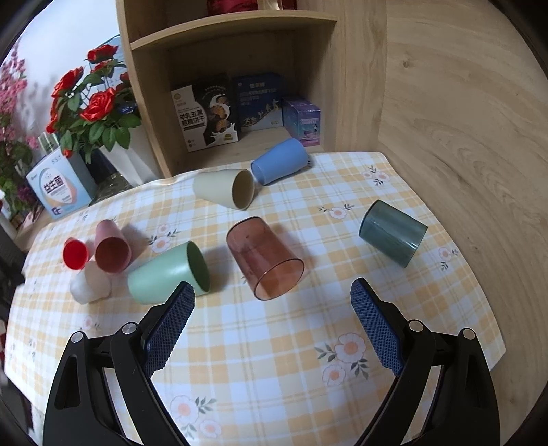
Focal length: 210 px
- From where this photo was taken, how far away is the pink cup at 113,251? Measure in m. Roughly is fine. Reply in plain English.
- The distance between the lens and the pink cup at 113,251 is 0.31 m.
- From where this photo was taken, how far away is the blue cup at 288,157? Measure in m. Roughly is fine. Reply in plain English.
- The distance between the lens and the blue cup at 288,157 is 0.40 m.
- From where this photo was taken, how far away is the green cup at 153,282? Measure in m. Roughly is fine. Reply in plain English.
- The distance between the lens and the green cup at 153,282 is 0.23 m.
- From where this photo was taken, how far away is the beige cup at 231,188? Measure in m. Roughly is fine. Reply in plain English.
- The distance between the lens and the beige cup at 231,188 is 0.33 m.
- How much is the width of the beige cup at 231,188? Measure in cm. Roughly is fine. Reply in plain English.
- The beige cup at 231,188 measures 6 cm across.
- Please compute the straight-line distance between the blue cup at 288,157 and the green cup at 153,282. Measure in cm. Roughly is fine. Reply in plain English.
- distance from the blue cup at 288,157 to the green cup at 153,282 is roughly 32 cm
